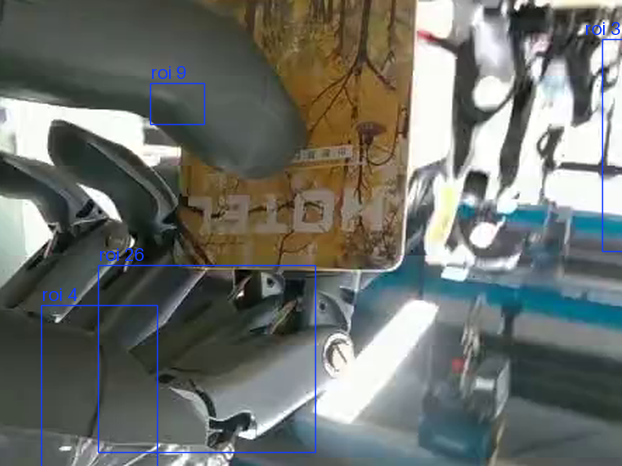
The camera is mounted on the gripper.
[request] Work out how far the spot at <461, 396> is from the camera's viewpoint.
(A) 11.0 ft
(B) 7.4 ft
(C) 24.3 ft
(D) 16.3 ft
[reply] B
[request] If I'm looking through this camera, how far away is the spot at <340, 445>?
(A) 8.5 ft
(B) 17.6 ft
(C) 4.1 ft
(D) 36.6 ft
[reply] A
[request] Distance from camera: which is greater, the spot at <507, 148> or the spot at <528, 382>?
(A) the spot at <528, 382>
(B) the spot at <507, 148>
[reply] A
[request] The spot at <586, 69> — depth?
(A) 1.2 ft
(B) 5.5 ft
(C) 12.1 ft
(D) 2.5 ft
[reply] C
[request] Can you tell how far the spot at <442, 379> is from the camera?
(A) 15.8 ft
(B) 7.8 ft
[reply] B
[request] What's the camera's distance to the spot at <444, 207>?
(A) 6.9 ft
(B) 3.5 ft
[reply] A
